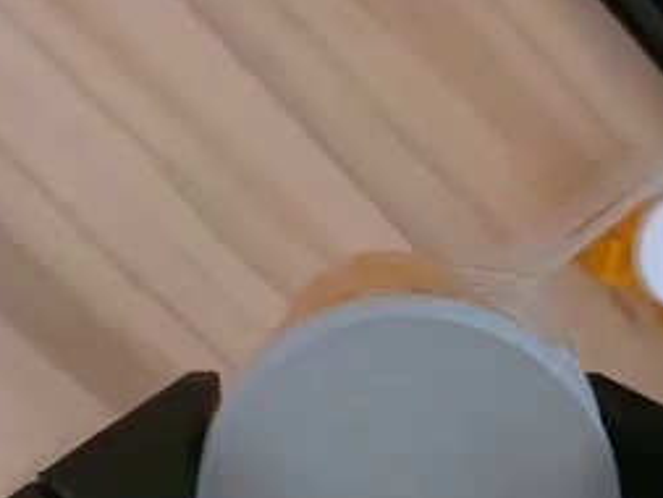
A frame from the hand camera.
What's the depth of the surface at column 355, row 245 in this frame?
Looking through the camera, the surface at column 355, row 245 is about 36.4 cm away.
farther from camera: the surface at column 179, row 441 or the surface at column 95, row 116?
In this photo, of the surface at column 179, row 441 and the surface at column 95, row 116, the more distant one is the surface at column 95, row 116.
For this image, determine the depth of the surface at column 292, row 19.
The estimated depth of the surface at column 292, row 19 from the camera is 35.5 cm.
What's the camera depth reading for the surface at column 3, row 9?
The photo places the surface at column 3, row 9 at a depth of 34.2 cm.
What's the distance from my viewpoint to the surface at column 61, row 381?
The camera depth at the surface at column 61, row 381 is 35.3 cm.
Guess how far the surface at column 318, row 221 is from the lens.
The distance from the camera to the surface at column 318, row 221 comes out to 36.2 cm.
